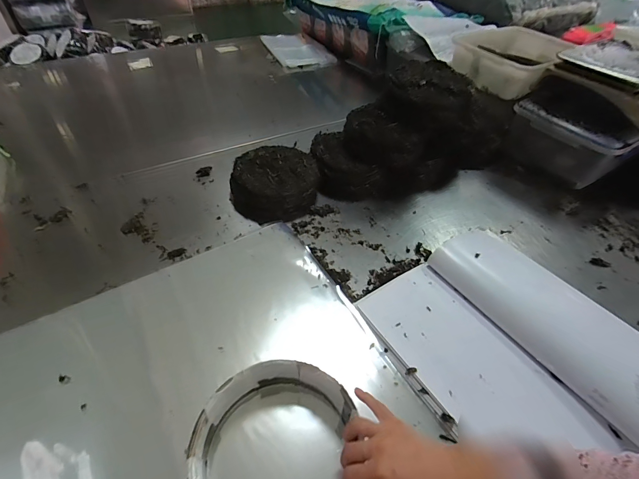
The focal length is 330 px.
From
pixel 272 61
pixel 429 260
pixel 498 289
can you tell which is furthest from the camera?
pixel 272 61

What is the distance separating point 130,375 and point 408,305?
0.488 metres

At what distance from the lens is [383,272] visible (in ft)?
2.338

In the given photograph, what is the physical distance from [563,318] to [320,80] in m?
1.577

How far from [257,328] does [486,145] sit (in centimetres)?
91.8

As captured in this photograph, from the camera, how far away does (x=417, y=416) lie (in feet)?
1.674

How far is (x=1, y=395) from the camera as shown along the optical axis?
47.9 centimetres

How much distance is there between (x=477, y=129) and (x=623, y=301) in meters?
0.559

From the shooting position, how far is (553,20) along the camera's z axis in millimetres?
1597

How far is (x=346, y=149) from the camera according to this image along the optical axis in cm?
88.0

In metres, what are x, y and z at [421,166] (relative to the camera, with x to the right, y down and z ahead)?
(0.285, -0.204, 0.933)

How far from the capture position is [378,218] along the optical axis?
2.754 ft

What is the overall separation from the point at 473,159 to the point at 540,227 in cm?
30.7

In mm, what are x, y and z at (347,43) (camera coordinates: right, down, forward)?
(139, -963, 1639)

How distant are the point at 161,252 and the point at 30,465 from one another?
387 millimetres

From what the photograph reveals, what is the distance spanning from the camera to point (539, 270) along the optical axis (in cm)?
69.0

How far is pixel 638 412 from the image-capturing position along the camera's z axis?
0.494m

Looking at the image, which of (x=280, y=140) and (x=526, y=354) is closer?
(x=526, y=354)

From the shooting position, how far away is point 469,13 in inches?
60.23

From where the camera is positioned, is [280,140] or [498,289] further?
[280,140]

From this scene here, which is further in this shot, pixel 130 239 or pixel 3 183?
pixel 3 183

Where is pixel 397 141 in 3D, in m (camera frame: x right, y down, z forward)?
(0.190, -0.237, 0.809)

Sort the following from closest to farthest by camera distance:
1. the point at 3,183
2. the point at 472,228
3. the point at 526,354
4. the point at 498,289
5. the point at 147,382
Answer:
the point at 147,382 < the point at 526,354 < the point at 498,289 < the point at 472,228 < the point at 3,183
